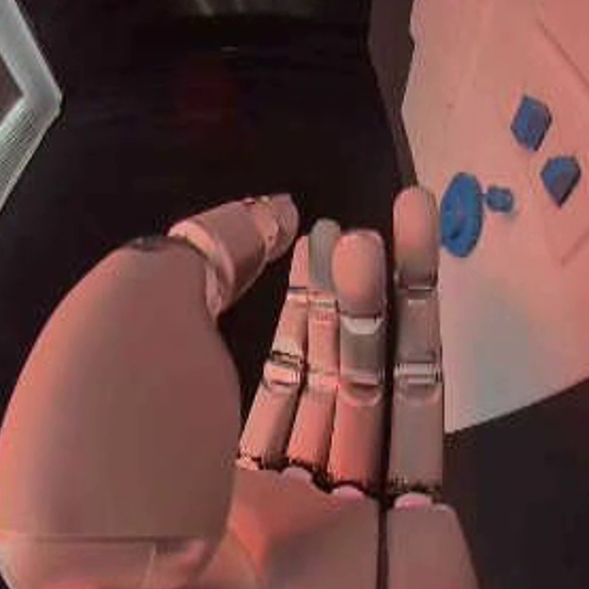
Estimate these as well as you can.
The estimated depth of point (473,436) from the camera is 21.3 cm.
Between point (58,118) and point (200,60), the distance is 87.5 cm.
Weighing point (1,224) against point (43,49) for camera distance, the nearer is point (1,224).
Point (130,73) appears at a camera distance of 116.8 cm.
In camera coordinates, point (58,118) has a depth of 111.8 cm.
